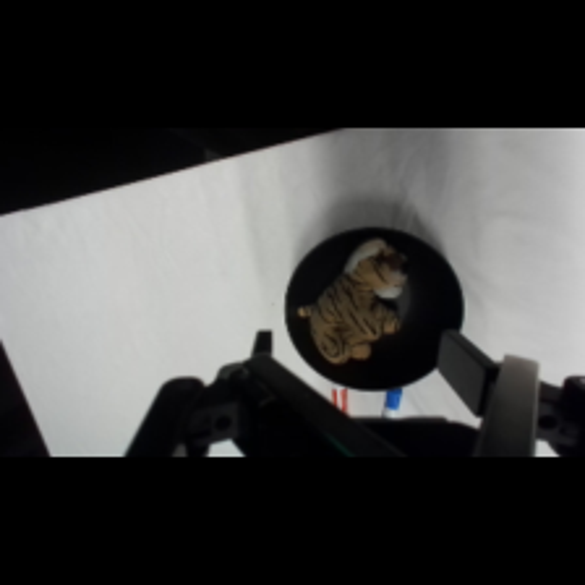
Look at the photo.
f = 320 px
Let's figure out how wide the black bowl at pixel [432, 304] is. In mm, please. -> 172
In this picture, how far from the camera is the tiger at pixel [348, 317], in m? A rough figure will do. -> 0.32
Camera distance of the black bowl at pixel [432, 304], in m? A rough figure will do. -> 0.34
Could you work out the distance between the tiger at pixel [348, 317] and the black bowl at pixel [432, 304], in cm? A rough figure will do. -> 9
